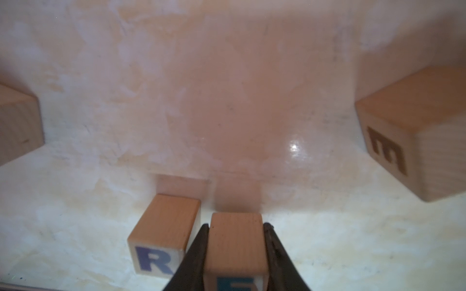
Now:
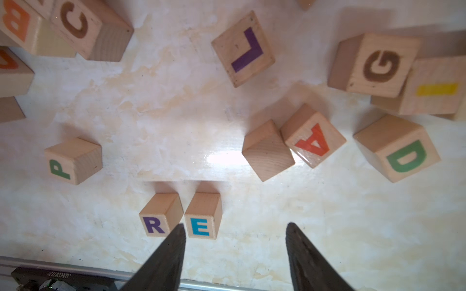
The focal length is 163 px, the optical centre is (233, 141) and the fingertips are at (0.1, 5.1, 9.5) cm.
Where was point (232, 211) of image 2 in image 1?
[284, 229]
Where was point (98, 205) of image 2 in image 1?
[44, 208]
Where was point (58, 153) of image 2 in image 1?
out of view
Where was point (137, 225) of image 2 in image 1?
[116, 240]
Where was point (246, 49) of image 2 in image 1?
out of view
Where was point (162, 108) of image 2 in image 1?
[185, 14]
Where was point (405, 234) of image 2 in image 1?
out of view
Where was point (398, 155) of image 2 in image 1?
out of view
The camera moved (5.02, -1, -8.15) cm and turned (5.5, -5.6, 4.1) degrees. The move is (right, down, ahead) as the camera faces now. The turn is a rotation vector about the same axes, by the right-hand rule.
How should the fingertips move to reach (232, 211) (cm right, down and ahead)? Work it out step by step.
Match in image 1: (284, 229)
Lens distortion: small
Corrected for the turn = (284, 229) rotated by (-5.5, 5.6, -4.1) degrees = (313, 250)
Shift in x = 313 - 232 = 81 px
Pixels from centre = 313 - 233 = 80 px
Depth = (focal length × move right - pixels from centre × move ahead) / shift = (163 × 5.02 - 80 × (-8.15)) / 81 = (818.26 - (-652)) / 81 = 1470.26 / 81 = 18.2 cm
Right of the camera ≈ -0.1 cm
Down from the camera ≈ 7.3 cm
From the fingertips = (right, down, depth) - fingertips = (-0.1, 7.3, 18.2) - (0.1, 5.1, 9.5) = (-0.2, 2.2, 8.7) cm
Between the fingers? no
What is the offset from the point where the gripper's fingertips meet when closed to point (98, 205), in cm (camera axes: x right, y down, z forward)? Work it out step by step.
Match in image 1: (44, 208)
Lens distortion: small
Corrected for the turn = (44, 208) rotated by (-5.5, 5.6, -4.1) degrees = (76, 232)
Shift in y = 232 - 205 = 27 px
Pixels from centre = 232 - 141 = 91 px
Depth = (focal length × move down - pixels from centre × move ahead) / shift = (163 × (-1) - 91 × (-8.15)) / 27 = (-163 - (-741.65)) / 27 = 578.65 / 27 = 21.4 cm
Right of the camera ≈ -17.7 cm
Down from the camera ≈ 7.9 cm
From the fingertips = (right, down, depth) - fingertips = (-17.7, 7.9, 21.4) - (0.1, 5.1, 9.5) = (-17.8, 2.8, 11.9) cm
Between the fingers? no
